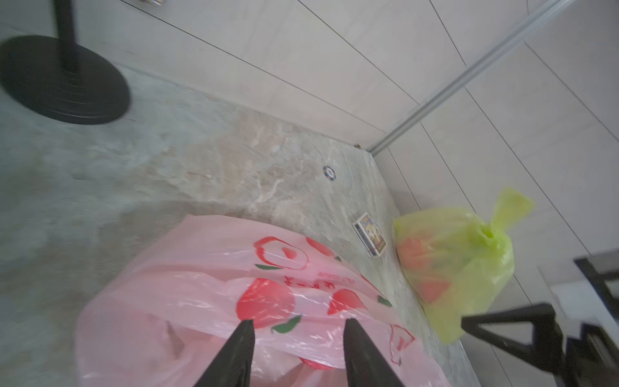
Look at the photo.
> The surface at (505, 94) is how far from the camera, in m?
roughly 0.542 m
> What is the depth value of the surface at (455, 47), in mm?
roughly 511 mm
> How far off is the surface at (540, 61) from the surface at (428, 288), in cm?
roughly 55.5 cm
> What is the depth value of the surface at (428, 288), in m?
roughly 0.489 m
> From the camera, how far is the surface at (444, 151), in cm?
roughly 63.8 cm
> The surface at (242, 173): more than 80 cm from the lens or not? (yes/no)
no
